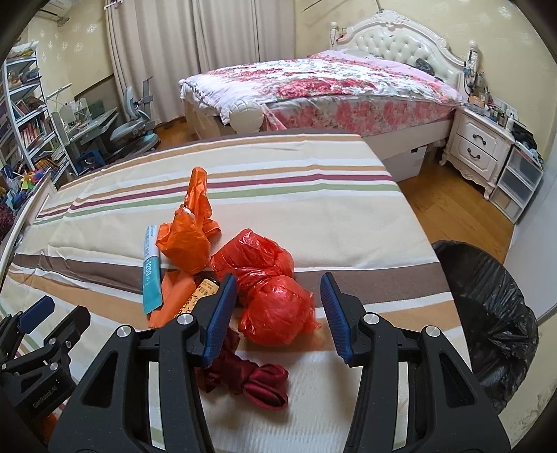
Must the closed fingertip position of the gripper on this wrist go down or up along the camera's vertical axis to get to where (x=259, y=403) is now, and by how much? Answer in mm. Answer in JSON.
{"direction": "down", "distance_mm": 58}

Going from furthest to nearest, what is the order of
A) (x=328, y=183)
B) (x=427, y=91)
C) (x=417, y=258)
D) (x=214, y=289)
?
(x=427, y=91), (x=328, y=183), (x=417, y=258), (x=214, y=289)

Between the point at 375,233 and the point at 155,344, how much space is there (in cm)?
18.1

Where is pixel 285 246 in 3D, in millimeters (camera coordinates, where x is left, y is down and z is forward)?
(-5, 18, 179)

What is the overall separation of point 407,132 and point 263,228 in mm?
1150

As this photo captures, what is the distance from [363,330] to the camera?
7.1 cm

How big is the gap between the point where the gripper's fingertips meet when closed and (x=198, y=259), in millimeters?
61

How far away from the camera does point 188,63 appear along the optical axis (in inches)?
75.96

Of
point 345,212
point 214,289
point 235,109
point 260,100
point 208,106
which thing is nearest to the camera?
point 214,289

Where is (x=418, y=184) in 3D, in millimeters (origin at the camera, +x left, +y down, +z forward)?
(-950, -272, 1222)

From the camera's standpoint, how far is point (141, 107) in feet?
5.43

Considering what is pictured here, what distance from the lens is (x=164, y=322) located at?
0.397 feet

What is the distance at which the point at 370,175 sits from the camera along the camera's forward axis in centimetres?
24.0

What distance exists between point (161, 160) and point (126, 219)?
0.477ft

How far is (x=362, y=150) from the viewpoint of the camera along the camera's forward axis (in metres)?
0.28

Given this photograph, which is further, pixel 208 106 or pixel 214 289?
pixel 208 106

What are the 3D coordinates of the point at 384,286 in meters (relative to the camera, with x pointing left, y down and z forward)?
(-0.080, 0.047, 0.145)

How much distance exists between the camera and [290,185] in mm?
235

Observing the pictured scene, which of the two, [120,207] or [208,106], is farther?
[208,106]

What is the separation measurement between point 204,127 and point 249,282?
4.616 feet

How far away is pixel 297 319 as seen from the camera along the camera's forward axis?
4.37 inches

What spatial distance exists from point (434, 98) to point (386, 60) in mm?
894

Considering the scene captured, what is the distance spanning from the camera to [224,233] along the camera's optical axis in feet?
0.64

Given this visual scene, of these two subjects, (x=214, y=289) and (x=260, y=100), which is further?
(x=260, y=100)

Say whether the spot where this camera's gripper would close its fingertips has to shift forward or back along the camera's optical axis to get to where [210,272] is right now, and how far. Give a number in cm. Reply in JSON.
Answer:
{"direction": "forward", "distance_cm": 2.0}

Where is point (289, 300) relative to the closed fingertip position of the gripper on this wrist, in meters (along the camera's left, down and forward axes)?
(-0.005, 0.006, -0.016)

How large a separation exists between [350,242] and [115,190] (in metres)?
0.35
